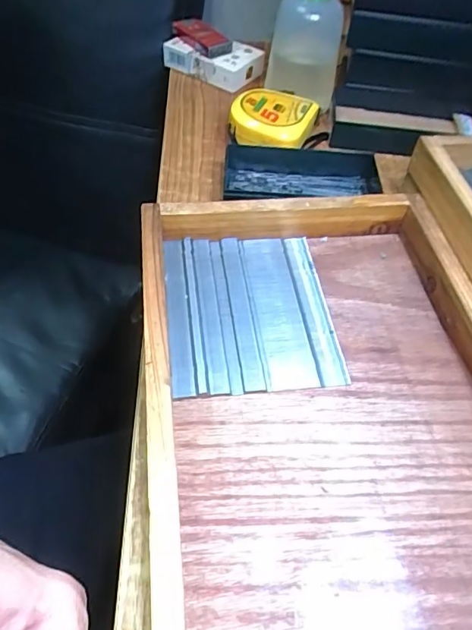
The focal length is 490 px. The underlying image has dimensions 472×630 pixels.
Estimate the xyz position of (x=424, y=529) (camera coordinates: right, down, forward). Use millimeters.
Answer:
(91, 104, 237)

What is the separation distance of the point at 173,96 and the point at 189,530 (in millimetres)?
410

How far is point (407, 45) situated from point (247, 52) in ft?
0.525

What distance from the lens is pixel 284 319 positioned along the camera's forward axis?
310mm

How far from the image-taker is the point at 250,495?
24.3 centimetres

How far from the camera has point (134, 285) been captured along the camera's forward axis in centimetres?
79.5

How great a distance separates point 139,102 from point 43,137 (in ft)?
0.703

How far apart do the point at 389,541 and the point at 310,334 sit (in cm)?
12.4

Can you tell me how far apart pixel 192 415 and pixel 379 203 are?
0.658 ft

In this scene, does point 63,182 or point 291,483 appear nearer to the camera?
point 291,483

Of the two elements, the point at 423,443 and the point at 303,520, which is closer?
the point at 303,520

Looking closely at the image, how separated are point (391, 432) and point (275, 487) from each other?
0.073 metres

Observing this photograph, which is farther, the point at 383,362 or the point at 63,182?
the point at 63,182

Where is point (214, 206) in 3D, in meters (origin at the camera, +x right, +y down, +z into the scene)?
(-0.015, -0.075, 0.337)

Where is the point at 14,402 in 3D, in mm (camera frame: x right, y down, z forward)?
(-303, 120, 671)

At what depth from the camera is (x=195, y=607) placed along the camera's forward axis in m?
0.211

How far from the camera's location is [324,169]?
1.344 ft

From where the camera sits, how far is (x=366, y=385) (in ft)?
0.937

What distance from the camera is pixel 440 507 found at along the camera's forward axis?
24.4cm

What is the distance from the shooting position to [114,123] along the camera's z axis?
743 mm

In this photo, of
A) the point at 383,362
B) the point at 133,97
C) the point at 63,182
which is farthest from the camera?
the point at 63,182

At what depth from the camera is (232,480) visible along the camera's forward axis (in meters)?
0.247

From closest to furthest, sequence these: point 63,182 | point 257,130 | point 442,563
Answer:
point 442,563 → point 257,130 → point 63,182
